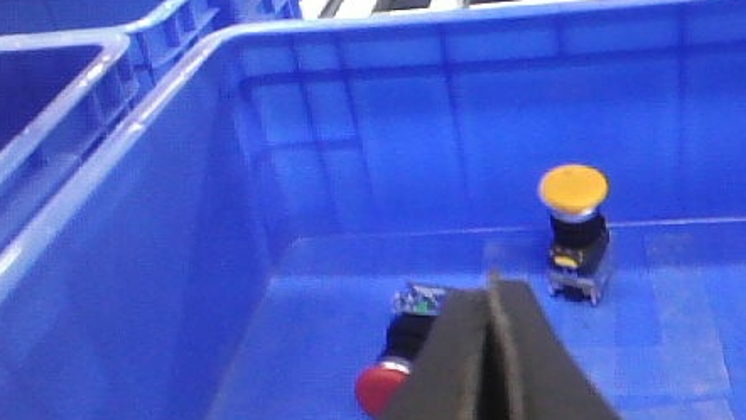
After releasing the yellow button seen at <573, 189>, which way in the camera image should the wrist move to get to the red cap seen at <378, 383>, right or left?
left
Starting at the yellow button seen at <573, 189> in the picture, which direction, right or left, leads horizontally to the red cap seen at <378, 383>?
left
